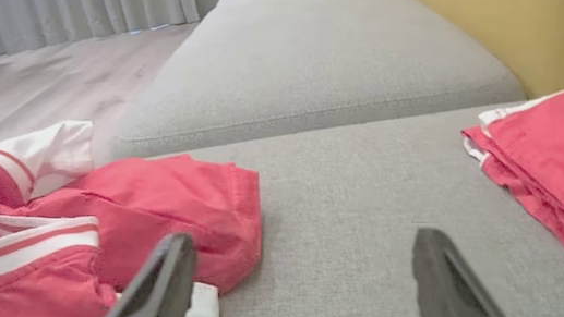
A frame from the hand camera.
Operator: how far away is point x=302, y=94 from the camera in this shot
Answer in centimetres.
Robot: The camera is 69.9 cm from point x=302, y=94.
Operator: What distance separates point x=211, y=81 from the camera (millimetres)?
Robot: 777 mm from the camera.
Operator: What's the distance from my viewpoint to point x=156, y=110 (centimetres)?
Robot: Looks like 74.2 cm.
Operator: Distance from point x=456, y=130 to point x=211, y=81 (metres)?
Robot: My estimate is 0.421 m.
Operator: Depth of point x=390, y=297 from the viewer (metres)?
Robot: About 0.256 m.
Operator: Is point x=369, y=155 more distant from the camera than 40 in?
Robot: no
